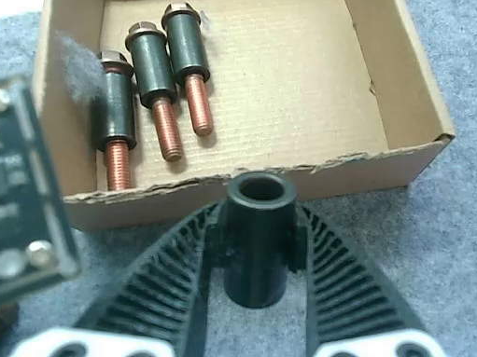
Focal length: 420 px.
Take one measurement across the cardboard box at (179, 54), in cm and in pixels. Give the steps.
Actual size ≈ 15.3 cm
Opposite edges: (34, 76), (411, 21)
Size in pixels = √((411 - 34)² + (76 - 21)²) = 381 px
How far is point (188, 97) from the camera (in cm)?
20.4
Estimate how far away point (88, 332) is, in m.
0.074
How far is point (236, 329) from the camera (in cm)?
16.8
